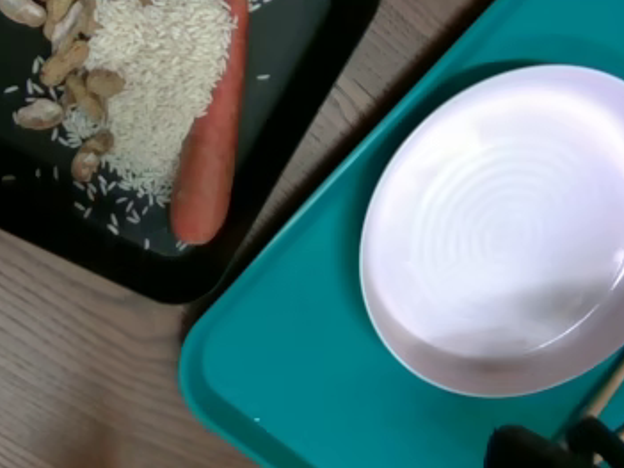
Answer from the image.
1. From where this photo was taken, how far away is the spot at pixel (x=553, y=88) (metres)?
roughly 0.326 meters
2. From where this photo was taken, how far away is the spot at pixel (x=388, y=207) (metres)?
roughly 0.320 meters
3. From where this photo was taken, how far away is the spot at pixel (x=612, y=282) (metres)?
roughly 0.378 meters
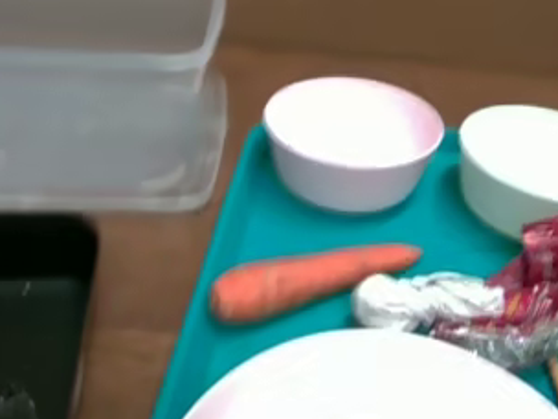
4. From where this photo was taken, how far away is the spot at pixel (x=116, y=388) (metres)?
roughly 0.285 meters
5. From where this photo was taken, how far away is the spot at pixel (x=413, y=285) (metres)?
roughly 0.302 meters
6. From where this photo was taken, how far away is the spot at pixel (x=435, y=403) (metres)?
roughly 0.265 meters
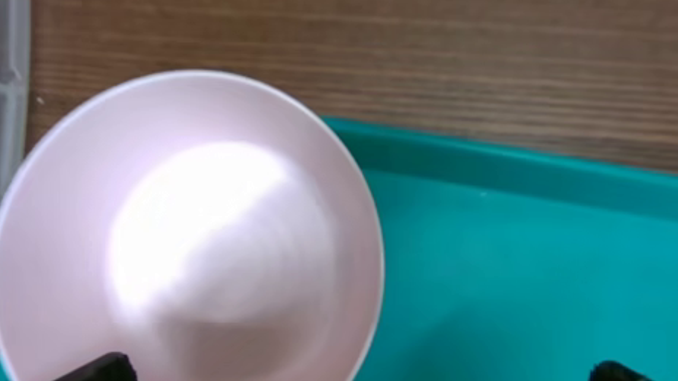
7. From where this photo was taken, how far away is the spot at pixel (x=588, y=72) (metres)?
roughly 0.189 meters
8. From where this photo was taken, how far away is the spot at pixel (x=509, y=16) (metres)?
roughly 0.195 meters
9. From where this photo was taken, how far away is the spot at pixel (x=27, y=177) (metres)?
roughly 0.143 meters
